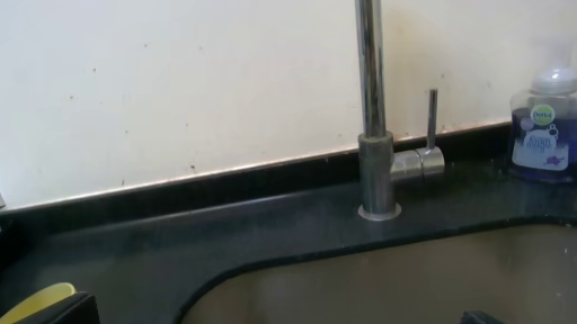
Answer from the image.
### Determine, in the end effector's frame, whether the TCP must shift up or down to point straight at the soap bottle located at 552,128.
down

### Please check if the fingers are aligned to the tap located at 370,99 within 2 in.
no

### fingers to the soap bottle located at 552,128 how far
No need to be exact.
~17 in

